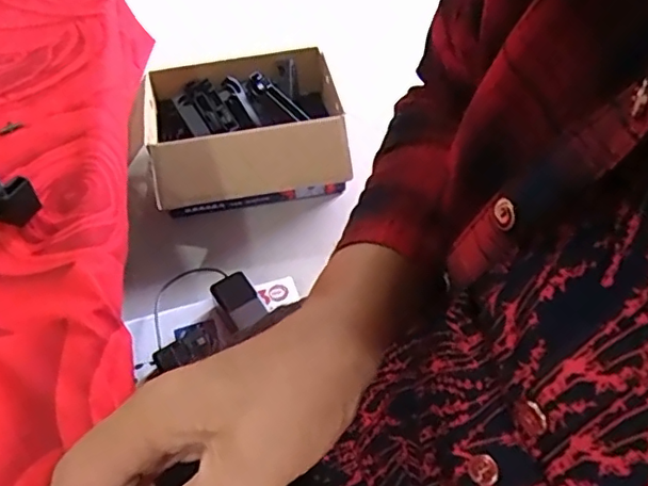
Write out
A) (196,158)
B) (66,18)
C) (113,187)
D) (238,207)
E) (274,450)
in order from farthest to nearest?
(238,207) > (196,158) > (66,18) > (113,187) > (274,450)

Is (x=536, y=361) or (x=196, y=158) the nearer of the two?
(x=536, y=361)

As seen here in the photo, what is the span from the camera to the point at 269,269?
1080mm

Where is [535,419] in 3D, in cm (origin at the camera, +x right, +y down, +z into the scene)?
(7.5, 6.3, 23.4)

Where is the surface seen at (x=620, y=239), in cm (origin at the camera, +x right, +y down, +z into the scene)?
(9.7, -0.2, 21.1)

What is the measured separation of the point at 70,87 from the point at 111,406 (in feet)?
1.086

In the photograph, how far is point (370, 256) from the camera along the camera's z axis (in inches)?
11.17

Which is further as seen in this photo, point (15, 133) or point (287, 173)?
point (287, 173)

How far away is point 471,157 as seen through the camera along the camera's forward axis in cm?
25.5

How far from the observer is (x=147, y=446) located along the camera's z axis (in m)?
0.219

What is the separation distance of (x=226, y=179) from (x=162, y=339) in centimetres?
29.4

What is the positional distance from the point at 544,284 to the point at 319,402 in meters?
0.093

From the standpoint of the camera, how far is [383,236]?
0.960 ft

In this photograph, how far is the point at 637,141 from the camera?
0.605 ft

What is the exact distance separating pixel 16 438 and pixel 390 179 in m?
0.255

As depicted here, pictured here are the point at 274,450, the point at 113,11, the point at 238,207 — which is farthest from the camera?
the point at 238,207

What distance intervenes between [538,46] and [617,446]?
0.136 m

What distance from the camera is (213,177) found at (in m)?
1.015

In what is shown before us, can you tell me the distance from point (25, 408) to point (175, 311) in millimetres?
531

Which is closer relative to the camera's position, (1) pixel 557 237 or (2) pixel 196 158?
(1) pixel 557 237

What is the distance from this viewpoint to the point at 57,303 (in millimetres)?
394

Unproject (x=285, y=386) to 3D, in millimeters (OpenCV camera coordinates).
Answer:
(-14, 50, 219)

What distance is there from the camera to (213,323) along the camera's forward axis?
0.856 m
